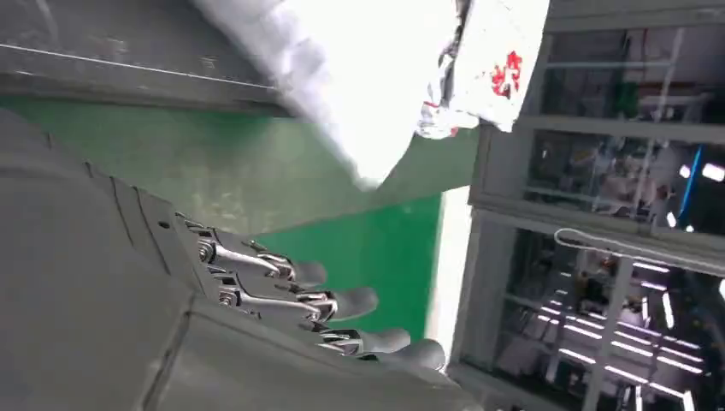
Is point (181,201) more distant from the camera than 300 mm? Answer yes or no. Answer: no
